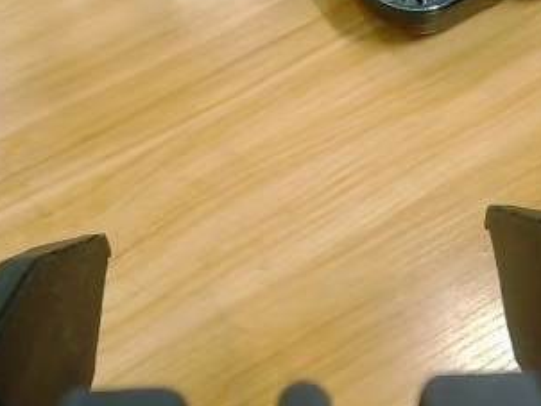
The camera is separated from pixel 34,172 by 26.1 centimetres.
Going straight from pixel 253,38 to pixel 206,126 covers 5.5 centimetres.
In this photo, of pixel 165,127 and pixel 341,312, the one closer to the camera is pixel 341,312.
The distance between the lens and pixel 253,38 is 28.9 centimetres.
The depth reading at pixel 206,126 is 27.0 centimetres.
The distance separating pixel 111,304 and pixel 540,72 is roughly 24.3 centimetres.
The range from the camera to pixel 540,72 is 28.1 centimetres.
